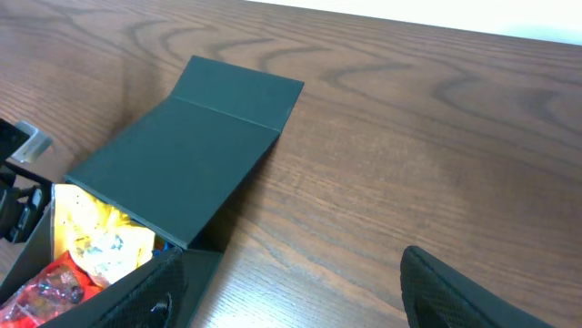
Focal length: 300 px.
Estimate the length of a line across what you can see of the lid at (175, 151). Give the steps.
Actual size ≈ 25.1 cm
Endpoints: (126, 212), (244, 68)
Size in pixels = sqrt((244 - 126)^2 + (212 - 68)^2) = 186 px
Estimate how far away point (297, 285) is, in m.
0.32
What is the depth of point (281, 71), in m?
0.42
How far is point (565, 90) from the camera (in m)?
0.31
